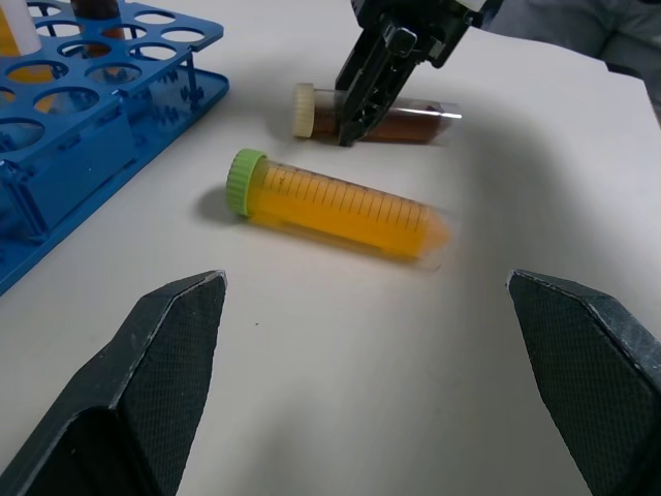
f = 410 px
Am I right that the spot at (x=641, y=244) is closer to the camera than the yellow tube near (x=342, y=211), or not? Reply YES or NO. NO
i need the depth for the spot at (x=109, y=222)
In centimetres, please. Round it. 20 cm
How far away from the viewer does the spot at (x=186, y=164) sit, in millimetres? 242 mm
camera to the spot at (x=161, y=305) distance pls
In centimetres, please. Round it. 7 cm
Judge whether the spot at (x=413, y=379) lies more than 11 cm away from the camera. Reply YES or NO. YES
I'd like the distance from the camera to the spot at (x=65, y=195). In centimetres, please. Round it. 18 cm
